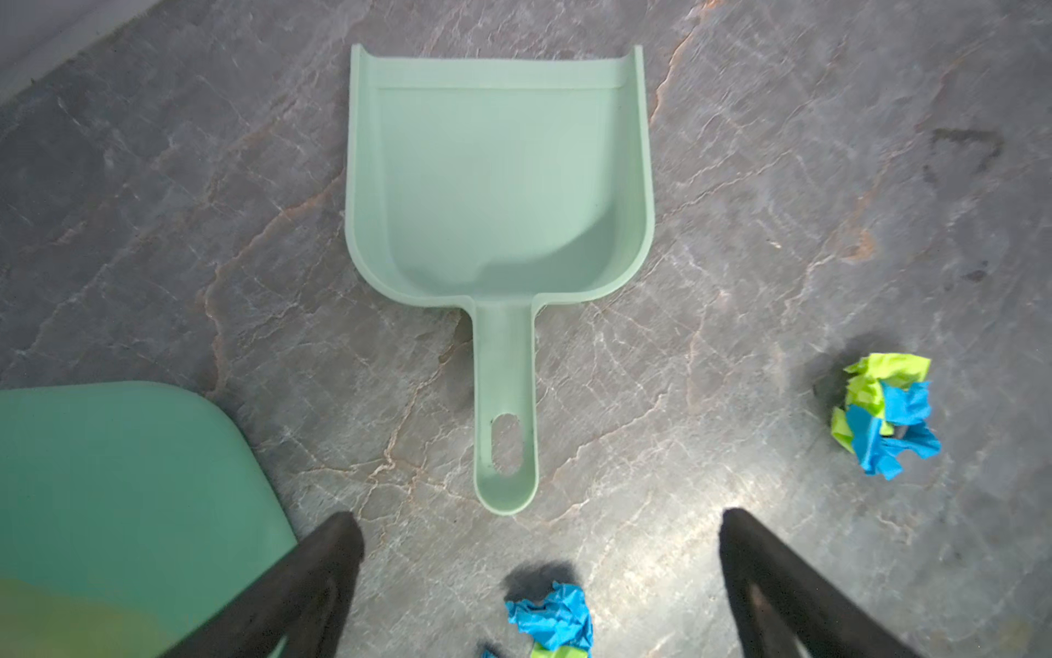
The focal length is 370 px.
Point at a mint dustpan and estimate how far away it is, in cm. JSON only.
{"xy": [502, 195], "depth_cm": 19.4}
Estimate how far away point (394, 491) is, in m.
0.190
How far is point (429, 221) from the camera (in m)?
0.193
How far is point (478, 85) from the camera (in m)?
0.194
